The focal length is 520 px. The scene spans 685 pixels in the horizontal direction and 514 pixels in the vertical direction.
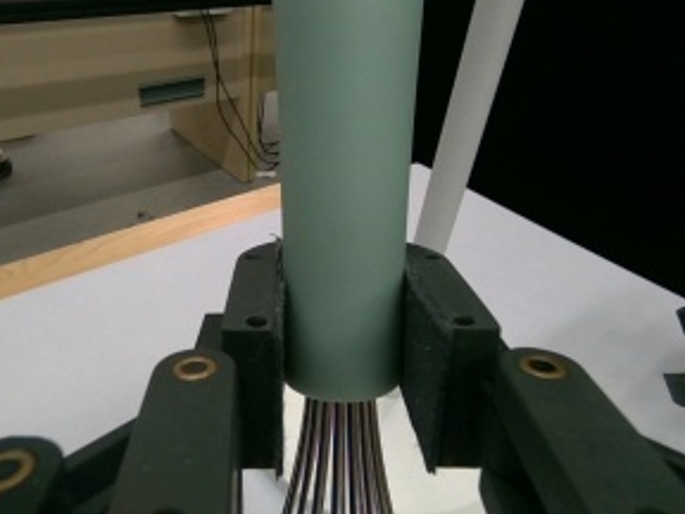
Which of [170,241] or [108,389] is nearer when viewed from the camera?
[108,389]

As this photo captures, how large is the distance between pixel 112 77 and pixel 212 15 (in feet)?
1.107

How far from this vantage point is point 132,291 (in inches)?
16.89

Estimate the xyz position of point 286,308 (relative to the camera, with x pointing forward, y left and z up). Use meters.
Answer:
(0.096, 0.011, -0.010)

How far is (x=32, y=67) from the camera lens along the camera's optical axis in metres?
1.209

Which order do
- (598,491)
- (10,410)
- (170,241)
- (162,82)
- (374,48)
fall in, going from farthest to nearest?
1. (162,82)
2. (170,241)
3. (10,410)
4. (374,48)
5. (598,491)

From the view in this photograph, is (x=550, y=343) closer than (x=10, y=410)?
No

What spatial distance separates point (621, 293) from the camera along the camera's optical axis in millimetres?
519

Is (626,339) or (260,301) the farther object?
(626,339)

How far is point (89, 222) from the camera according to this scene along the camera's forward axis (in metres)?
1.538

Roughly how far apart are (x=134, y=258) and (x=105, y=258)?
4.2cm

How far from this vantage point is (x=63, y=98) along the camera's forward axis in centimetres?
129.4

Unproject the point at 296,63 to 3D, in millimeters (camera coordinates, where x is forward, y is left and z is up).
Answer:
(81, 7, 31)

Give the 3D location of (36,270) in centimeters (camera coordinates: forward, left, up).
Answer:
(46.1, 29.0, -1.2)

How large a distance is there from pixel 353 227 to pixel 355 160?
11mm

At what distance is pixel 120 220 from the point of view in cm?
156.4

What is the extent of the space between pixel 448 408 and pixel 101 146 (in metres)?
2.148

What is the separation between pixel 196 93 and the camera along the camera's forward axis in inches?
60.84

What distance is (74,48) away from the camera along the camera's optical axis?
1253 millimetres

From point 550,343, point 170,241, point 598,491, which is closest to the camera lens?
point 598,491

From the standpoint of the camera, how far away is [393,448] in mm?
339

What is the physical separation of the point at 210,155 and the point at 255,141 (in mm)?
248
